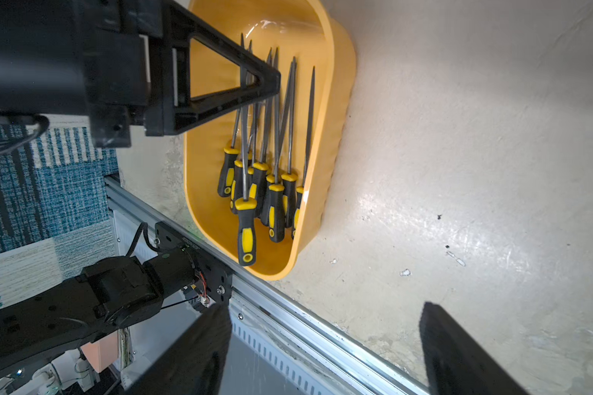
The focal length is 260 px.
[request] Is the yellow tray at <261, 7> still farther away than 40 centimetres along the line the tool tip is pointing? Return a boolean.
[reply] False
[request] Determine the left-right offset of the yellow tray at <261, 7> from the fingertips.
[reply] Left 0.067 metres.
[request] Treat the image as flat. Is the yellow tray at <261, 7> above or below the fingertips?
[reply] Above.
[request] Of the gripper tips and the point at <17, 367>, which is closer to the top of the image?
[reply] The gripper tips.
